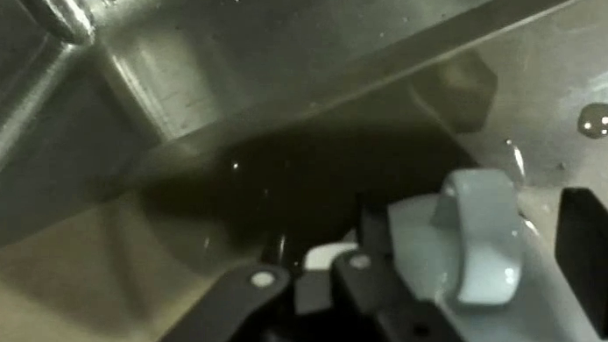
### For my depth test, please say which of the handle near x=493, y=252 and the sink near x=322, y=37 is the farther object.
the sink

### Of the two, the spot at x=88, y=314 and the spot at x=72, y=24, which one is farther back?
the spot at x=72, y=24

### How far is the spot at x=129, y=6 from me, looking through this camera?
approx. 35.5cm

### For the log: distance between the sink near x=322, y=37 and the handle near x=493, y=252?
approx. 22.2cm

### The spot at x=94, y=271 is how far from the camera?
approx. 22.1cm

